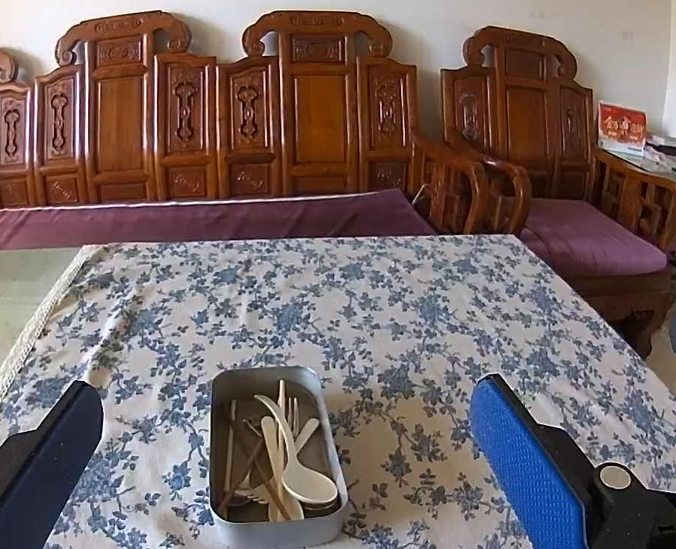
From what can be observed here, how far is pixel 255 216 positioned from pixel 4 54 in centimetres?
120.4

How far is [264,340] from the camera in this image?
655mm

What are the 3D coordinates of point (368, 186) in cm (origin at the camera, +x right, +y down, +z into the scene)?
(11.1, -31.1, 160.8)

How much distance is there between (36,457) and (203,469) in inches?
16.40

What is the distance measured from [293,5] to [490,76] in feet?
2.524

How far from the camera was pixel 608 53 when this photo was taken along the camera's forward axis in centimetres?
160.0

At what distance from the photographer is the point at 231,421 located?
504 millimetres

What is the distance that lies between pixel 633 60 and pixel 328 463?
2.142 m

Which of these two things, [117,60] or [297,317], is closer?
[297,317]

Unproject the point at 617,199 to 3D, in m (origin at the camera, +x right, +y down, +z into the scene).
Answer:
(1.096, -0.275, 1.535)

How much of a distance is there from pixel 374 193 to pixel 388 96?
1.146ft

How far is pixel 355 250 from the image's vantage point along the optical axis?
93.8 cm

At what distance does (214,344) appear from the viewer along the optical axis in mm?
640

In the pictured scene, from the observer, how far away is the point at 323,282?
819 mm

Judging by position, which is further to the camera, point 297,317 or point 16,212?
point 16,212

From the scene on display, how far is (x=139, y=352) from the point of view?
0.606 m

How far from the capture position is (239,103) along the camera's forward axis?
1472mm

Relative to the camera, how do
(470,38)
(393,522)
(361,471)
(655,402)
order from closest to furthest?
(393,522)
(361,471)
(655,402)
(470,38)

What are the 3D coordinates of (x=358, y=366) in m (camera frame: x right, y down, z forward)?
(0.030, 0.125, 0.619)

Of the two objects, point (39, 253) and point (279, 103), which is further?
point (279, 103)

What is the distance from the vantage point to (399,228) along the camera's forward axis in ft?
4.358

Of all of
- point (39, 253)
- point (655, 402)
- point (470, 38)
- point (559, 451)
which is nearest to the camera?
point (559, 451)

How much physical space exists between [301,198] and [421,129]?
1.748ft
